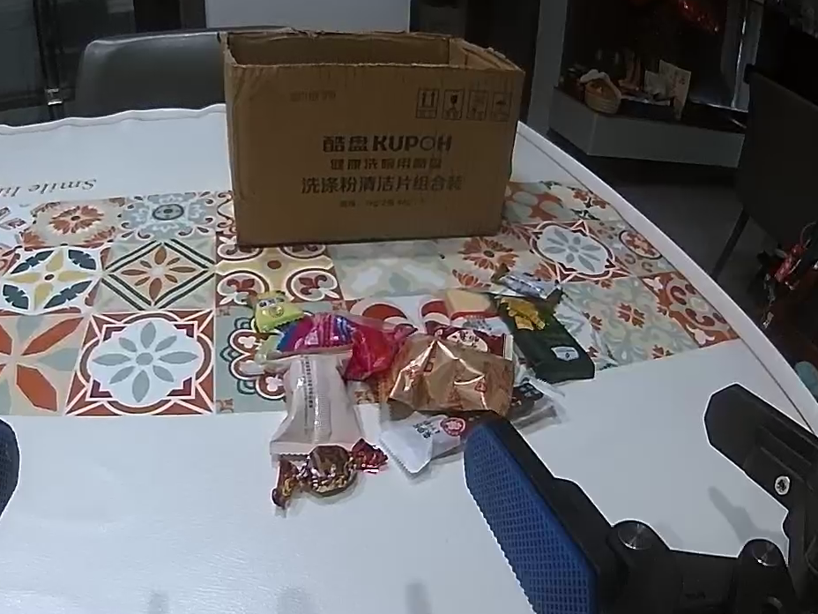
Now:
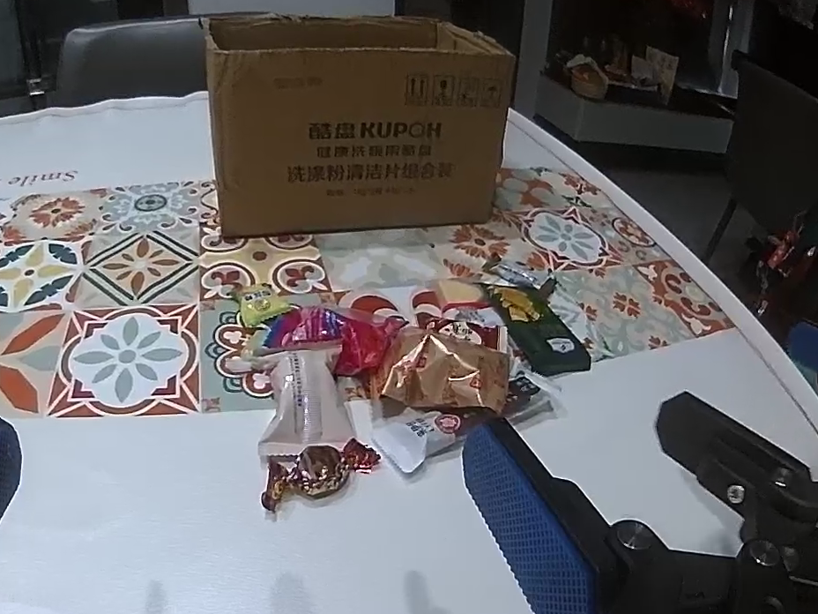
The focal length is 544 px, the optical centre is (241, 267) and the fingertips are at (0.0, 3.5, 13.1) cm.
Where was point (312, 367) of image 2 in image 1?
[323, 371]
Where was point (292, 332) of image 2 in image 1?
[304, 337]
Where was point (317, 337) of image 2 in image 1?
[329, 342]
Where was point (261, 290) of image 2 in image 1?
[275, 297]
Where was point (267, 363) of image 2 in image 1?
[280, 367]
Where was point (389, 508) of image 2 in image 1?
[394, 506]
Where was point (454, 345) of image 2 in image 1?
[460, 351]
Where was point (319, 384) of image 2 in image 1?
[329, 387]
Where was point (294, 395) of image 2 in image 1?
[305, 397]
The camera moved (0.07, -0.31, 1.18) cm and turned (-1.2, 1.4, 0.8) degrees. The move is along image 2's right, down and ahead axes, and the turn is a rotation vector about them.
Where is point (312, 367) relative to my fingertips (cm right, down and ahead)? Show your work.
In image 1: (323, 371)
Lens distortion: small
Corrected for the turn = (323, 371) rotated by (1.2, -1.4, -0.8) degrees = (311, 358)
Disparity in y = 358 - 367 = -9 px, too small to triangulate
Depth ≈ 27.8 cm
Right of the camera = (x - centre x) · depth / focal length = (312 - 241) · 27.8 / 544 = 3.6 cm
Down from the camera = (y - centre y) · depth / focal length = (367 - 267) · 27.8 / 544 = 5.1 cm
Offset = (right, down, depth) - fingertips = (3.6, 5.1, 27.8) - (0.0, 3.5, 13.1) = (3.6, 1.6, 14.7) cm
Between the fingers? no
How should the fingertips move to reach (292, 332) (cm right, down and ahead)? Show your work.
In image 1: (304, 337)
Lens distortion: small
Corrected for the turn = (304, 337) rotated by (1.2, -1.4, -0.8) degrees = (291, 324)
Disparity in y = 324 - 332 = -8 px, too small to triangulate
Depth ≈ 30.5 cm
Right of the camera = (x - centre x) · depth / focal length = (292 - 241) · 30.5 / 544 = 2.9 cm
Down from the camera = (y - centre y) · depth / focal length = (332 - 267) · 30.5 / 544 = 3.6 cm
Offset = (right, down, depth) - fingertips = (2.9, 3.6, 30.5) - (0.0, 3.5, 13.1) = (2.9, 0.1, 17.4) cm
Between the fingers? no
